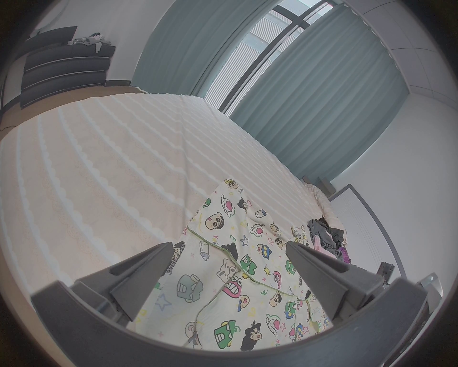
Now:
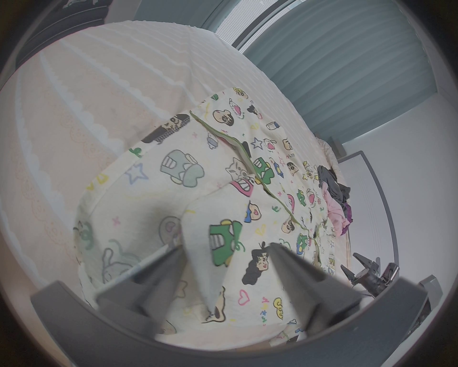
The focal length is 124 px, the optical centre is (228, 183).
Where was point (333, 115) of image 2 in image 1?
[317, 157]
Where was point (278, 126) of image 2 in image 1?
[265, 214]
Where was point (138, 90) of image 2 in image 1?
[144, 217]
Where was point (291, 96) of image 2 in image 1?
[276, 148]
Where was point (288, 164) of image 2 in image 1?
[276, 240]
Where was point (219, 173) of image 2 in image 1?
[217, 283]
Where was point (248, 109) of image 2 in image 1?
[238, 203]
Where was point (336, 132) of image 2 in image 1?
[323, 171]
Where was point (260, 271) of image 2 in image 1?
[255, 340]
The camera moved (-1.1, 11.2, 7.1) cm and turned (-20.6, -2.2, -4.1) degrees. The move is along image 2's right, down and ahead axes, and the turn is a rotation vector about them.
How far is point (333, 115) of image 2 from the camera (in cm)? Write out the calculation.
Match in image 1: (317, 157)
Lens distortion: too large to triangulate
Depth by eye ≈ 110.3 cm
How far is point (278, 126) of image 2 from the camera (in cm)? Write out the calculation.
Match in image 1: (265, 214)
Lens distortion: too large to triangulate
Depth by eye ≈ 28.5 cm
